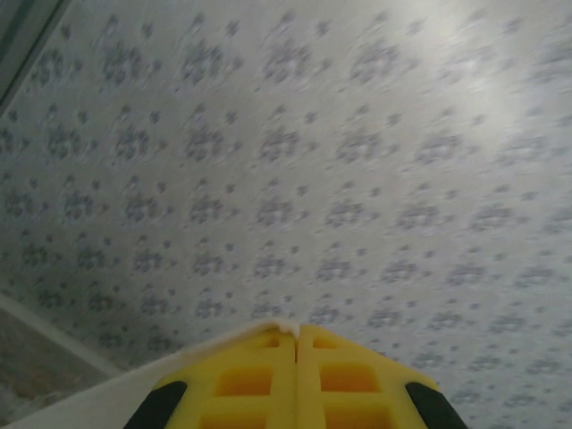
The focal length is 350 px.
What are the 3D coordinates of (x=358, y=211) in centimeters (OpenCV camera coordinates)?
(8.3, -0.4, 42.7)

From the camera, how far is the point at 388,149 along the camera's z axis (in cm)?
38.6

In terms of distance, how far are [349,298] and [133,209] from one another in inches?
12.48

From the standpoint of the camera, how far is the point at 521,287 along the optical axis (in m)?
0.463

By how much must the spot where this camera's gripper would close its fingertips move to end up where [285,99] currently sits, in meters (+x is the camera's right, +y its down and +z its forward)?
(-0.006, -0.156, 0.276)

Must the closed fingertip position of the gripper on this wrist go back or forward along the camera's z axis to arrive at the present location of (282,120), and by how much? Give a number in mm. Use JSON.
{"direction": "forward", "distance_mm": 287}

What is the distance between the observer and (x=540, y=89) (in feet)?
1.127

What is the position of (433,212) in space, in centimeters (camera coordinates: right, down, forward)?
(17.2, -0.3, 41.9)

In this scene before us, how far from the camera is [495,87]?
34.5cm

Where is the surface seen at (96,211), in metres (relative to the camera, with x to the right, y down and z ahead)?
(-0.258, -0.005, 0.462)

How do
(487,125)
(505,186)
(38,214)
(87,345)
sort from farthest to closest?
(87,345) > (38,214) > (505,186) > (487,125)

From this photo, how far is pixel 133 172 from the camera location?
1.405 ft

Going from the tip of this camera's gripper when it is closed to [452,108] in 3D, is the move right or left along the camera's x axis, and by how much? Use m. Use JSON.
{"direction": "right", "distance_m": 0.166}

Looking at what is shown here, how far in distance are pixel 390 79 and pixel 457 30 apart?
7.2cm

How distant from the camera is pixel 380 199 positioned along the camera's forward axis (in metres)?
0.417

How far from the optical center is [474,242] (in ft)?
1.428

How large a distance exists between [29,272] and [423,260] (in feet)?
1.885

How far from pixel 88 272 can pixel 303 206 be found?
0.342 metres

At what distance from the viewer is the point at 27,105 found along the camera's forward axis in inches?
15.61

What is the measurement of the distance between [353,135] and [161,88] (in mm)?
213

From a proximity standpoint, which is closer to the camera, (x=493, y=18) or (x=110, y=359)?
(x=493, y=18)

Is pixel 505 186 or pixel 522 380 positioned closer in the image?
pixel 505 186

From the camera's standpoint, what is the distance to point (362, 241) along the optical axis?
0.449 meters

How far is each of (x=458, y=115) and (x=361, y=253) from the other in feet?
0.651

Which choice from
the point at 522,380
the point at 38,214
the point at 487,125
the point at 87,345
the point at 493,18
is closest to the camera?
the point at 493,18

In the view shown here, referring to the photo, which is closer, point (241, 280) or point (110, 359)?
point (241, 280)

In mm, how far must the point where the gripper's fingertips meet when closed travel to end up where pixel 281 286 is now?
409
